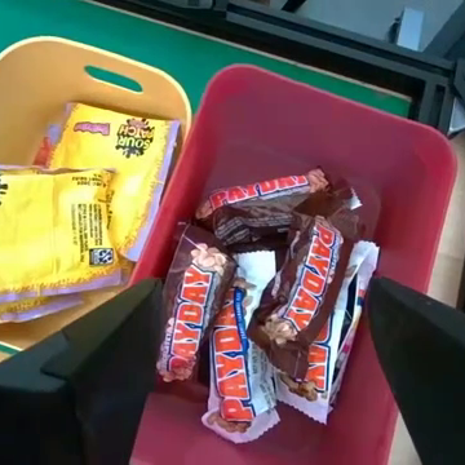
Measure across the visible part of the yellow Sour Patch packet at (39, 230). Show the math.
Actual size ≈ 6.3 cm
Edge pixels: (38, 296), (40, 170)
Apparent size = √((40 − 38)² + (296 − 170)²) = 126 px
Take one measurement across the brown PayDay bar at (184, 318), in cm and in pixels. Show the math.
Actual size ≈ 7.5 cm
Edge pixels: (164, 378), (213, 237)
Apparent size = √((213 − 164)² + (378 − 237)²) = 149 px
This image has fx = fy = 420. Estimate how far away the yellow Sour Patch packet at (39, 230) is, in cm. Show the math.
Distance from the camera = focal length × actual size / apparent size = 420 × 6.3 / 126 = 21.0 cm
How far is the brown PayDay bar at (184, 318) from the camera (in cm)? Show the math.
Distance from the camera = focal length × actual size / apparent size = 420 × 7.5 / 149 = 21.1 cm
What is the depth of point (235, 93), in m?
0.219
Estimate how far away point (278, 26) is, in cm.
27.8
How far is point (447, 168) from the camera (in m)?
0.206
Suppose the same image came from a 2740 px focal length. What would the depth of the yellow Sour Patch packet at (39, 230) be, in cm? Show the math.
Distance from the camera = focal length × actual size / apparent size = 2740 × 6.3 / 126 = 137.0 cm
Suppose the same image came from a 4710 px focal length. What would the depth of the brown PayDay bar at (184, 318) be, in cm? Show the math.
Distance from the camera = focal length × actual size / apparent size = 4710 × 7.5 / 149 = 237.1 cm
